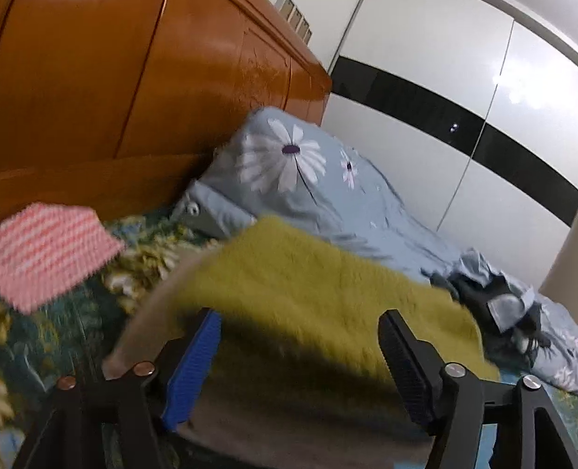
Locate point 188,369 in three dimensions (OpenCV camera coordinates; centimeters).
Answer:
(-3.1, 4.1, 7.7)

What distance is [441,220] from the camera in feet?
5.70

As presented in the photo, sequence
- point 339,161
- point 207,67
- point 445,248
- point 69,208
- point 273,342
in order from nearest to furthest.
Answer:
point 273,342
point 69,208
point 207,67
point 339,161
point 445,248

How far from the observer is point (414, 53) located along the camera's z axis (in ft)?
4.92

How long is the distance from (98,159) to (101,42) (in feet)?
0.65

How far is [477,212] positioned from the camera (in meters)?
1.64

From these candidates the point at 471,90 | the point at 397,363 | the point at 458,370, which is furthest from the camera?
the point at 471,90

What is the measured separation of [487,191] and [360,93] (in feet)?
3.60

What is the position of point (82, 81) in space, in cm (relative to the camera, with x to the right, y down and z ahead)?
(-30.0, -22.1, 28.6)

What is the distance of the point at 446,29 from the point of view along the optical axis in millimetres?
1362

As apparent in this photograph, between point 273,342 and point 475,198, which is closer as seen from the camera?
point 273,342

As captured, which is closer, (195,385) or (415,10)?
(195,385)

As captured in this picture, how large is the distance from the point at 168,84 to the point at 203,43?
122mm

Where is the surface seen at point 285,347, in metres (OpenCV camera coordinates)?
(-0.002, 0.060, 0.144)

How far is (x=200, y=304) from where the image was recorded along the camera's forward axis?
0.463ft

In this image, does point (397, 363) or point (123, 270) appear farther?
point (123, 270)

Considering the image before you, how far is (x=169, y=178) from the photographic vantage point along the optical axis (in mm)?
598

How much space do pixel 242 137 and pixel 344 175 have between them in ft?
1.28

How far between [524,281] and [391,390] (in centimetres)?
228.0

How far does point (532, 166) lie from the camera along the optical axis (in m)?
1.42

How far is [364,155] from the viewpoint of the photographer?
5.891ft

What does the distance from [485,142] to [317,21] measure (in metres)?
1.31

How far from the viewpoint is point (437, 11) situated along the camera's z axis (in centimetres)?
133.9
